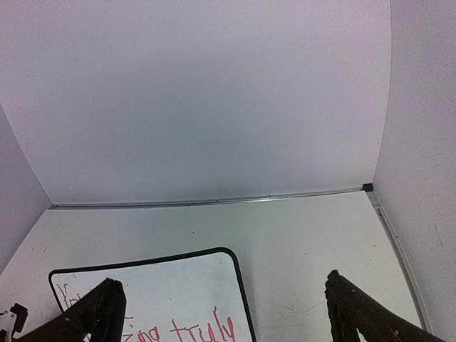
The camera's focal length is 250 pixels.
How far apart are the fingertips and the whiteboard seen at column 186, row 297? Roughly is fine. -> 9 inches
